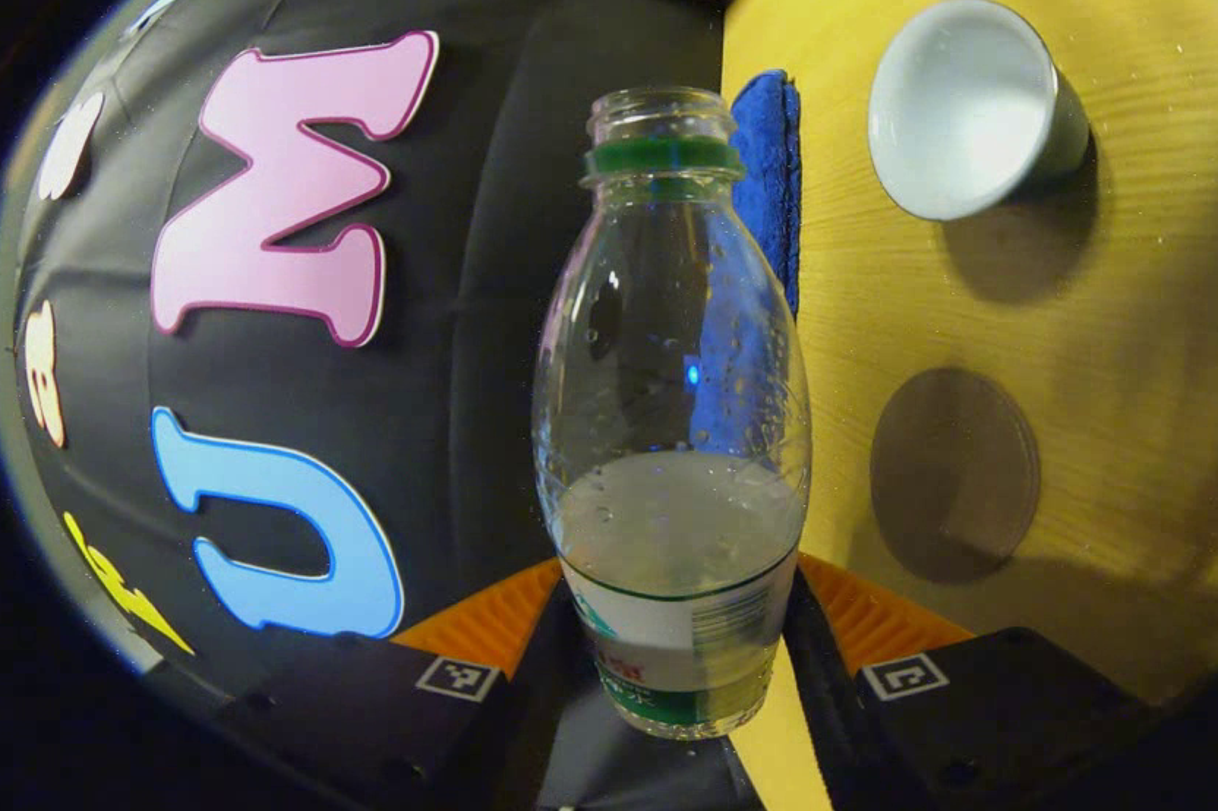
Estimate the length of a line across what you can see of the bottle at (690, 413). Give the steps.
True span ~ 5.6 cm
Endpoints: (533, 413), (808, 413)
Span in the image = 808 - 533 = 275 px
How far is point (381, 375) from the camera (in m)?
0.378
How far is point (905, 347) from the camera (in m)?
0.188
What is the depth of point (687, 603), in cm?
8.5
